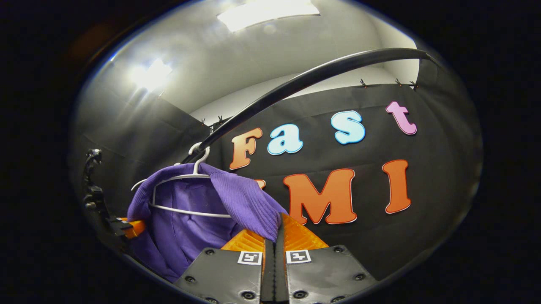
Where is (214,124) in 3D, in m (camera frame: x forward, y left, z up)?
(1.456, 0.666, 0.403)

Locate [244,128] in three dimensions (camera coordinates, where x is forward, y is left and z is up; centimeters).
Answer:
(114.6, 23.5, 26.7)

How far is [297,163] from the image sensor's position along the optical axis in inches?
29.85

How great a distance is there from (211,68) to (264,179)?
94.01 inches

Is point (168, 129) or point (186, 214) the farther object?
point (168, 129)

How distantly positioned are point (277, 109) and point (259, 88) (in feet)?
4.58

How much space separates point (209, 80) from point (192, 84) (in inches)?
16.90

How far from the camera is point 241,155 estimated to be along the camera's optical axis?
101.0 cm

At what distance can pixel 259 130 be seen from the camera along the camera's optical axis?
1.04 meters

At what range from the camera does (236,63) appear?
69.02 inches

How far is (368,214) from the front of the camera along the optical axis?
46.4 centimetres

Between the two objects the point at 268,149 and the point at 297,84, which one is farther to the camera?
the point at 268,149

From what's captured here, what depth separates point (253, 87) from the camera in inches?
88.08

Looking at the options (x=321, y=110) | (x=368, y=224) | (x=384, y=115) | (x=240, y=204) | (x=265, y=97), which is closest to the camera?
(x=240, y=204)

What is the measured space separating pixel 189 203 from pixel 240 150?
0.87 m

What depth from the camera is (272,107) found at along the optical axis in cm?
110.5

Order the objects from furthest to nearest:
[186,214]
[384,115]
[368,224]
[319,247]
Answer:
1. [384,115]
2. [368,224]
3. [186,214]
4. [319,247]

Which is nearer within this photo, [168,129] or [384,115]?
[384,115]

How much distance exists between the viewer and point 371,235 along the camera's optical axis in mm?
405

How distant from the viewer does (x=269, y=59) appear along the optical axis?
5.526 feet

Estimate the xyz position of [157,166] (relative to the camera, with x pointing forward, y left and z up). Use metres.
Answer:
(0.832, 0.945, -0.103)

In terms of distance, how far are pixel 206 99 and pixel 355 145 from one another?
310.3cm

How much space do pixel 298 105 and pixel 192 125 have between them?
105.3 centimetres
